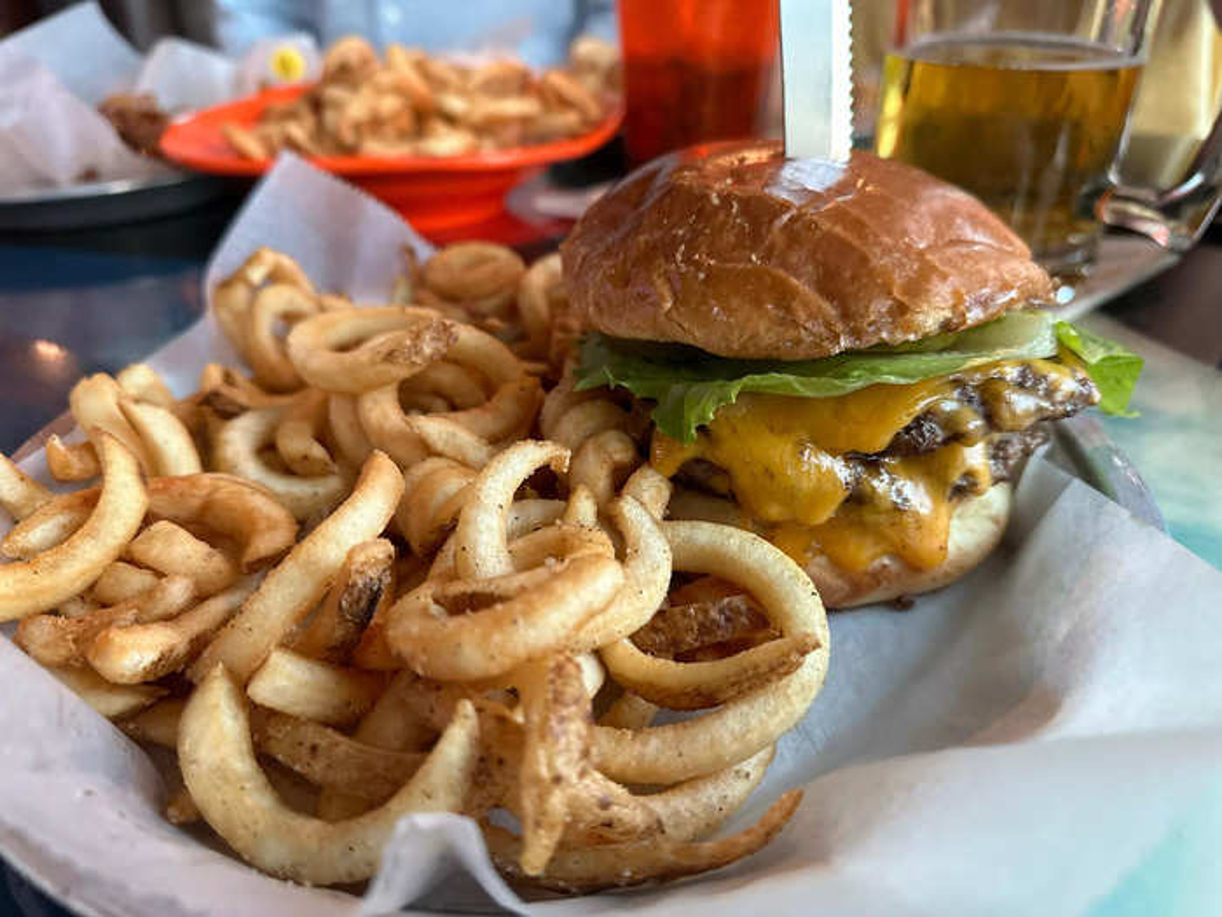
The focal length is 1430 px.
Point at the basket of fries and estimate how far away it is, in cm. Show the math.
Position in the image: (416, 126)
Opposite edges: (161, 140), (622, 116)
Span in the image = sqrt((622 - 161)^2 + (140 - 116)^2) = 462 px
Actual span: about 20.4 cm
Distance from the camera = focal length * actual span / span in the image = 1430 * 20.4 / 462 = 63.1 cm
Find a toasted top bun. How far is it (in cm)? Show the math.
Position in the image: (791, 254)
Opposite edges: (561, 247), (1046, 275)
Span in the image = sqrt((1046 - 561)^2 + (275 - 247)^2) = 486 px
Actual span: about 11.6 cm
Distance from the camera = focal length * actual span / span in the image = 1430 * 11.6 / 486 = 34.1 cm
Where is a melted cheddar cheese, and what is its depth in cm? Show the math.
Position in the image: (859, 423)
Opposite edges: (667, 475), (1072, 381)
Span in the image = sqrt((1072 - 667)^2 + (475 - 381)^2) = 416 px
Actual span: about 9.9 cm
Distance from the camera = focal length * actual span / span in the image = 1430 * 9.9 / 416 = 34.0 cm
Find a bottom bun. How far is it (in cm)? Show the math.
Position in the image: (908, 580)
Opposite edges: (824, 601), (1013, 503)
Span in the image = sqrt((1013 - 824)^2 + (601 - 503)^2) = 213 px
Actual span: about 5.3 cm
Distance from the camera = focal length * actual span / span in the image = 1430 * 5.3 / 213 = 35.6 cm
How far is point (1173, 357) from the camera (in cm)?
47.5
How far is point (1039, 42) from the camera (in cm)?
49.1
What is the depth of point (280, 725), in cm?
29.3
